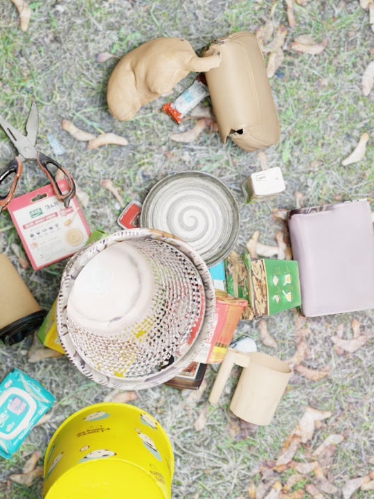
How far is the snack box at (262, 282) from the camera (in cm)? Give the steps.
Edge pixels: (225, 286), (300, 286)
Physical size ~ 13.2 cm
Size in the image = 300 - 225 = 75 px
Focal length ~ 640 px
Depth = focal length * physical size / size in the image = 640 * 13.2 / 75 = 112.6 cm
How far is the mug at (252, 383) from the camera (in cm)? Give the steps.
Edge pixels: (267, 354), (239, 418)
Physical size ~ 12.3 cm
Size in the image = sqrt((267 - 239)**2 + (418 - 354)**2) = 70 px
Depth = focal length * physical size / size in the image = 640 * 12.3 / 70 = 112.5 cm
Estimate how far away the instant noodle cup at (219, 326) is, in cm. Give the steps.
Edge pixels: (224, 291), (192, 362)
Physical size ~ 12.9 cm
Size in the image = sqrt((224 - 192)**2 + (362 - 291)**2) = 78 px
Depth = focal length * physical size / size in the image = 640 * 12.9 / 78 = 105.8 cm
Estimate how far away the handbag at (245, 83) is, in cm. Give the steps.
Edge pixels: (228, 35), (254, 150)
Physical size ~ 20.6 cm
Size in the image = sqrt((254 - 228)**2 + (150 - 35)**2) = 118 px
Depth = focal length * physical size / size in the image = 640 * 20.6 / 118 = 111.7 cm
